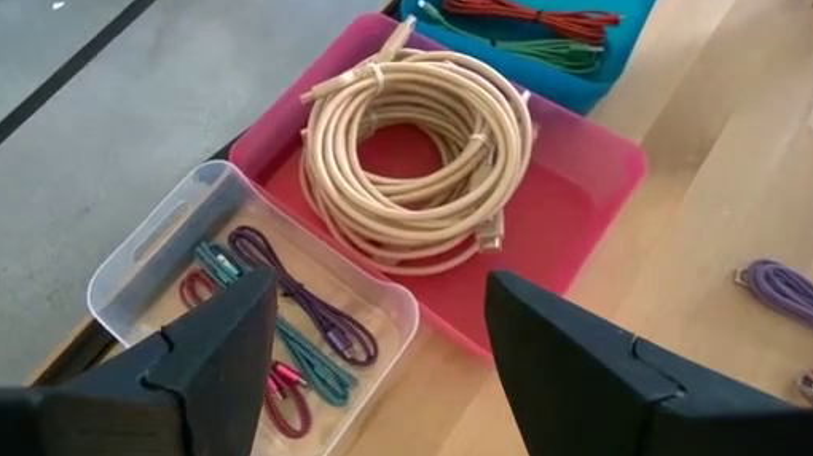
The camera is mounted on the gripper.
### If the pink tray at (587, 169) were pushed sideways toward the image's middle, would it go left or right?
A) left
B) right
A

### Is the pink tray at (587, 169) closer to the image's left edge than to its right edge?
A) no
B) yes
A

